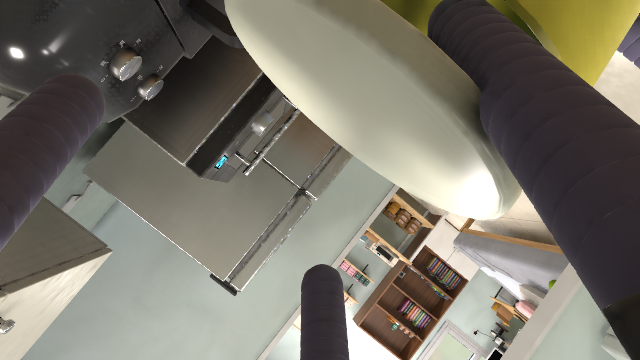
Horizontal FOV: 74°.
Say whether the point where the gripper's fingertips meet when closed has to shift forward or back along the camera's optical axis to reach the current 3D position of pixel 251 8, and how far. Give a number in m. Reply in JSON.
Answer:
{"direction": "back", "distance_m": 0.041}

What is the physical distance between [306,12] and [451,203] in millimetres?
72

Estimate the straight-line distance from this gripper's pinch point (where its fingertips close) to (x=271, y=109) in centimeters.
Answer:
65.8

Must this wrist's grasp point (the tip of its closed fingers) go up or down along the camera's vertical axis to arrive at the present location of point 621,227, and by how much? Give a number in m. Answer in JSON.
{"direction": "down", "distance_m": 0.016}

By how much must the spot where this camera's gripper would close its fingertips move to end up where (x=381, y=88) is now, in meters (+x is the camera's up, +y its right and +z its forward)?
(0.007, 0.024, -0.054)

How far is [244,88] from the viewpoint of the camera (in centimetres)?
64.6

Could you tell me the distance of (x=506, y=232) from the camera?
409.7 centimetres

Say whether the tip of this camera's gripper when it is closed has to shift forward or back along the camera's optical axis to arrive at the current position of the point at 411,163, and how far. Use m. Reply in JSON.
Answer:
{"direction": "back", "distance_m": 0.022}

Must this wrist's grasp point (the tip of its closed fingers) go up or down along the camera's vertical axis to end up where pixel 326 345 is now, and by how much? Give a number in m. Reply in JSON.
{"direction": "down", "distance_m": 0.066}

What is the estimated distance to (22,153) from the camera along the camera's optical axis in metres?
0.09

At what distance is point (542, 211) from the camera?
0.06 meters

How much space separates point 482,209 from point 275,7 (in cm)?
7.0

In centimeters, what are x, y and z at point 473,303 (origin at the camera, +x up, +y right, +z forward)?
(-165.1, 205.2, 566.7)

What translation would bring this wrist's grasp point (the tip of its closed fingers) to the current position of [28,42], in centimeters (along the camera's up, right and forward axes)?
(9.5, -21.3, 18.6)

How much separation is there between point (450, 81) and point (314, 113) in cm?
7.8

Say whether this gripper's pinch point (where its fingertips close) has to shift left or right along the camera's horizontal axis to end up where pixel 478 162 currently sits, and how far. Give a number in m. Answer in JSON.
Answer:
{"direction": "right", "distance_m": 0.043}

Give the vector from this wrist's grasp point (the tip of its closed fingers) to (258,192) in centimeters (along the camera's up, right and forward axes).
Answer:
(-5.0, -18.0, 117.9)

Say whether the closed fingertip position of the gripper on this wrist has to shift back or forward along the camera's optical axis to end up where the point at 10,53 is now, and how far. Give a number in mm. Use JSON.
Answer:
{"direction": "forward", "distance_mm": 186}

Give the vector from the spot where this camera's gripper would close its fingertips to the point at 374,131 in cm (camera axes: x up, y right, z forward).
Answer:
(0.2, 2.6, -2.4)

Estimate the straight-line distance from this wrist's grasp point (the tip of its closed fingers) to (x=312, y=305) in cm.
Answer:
5.9
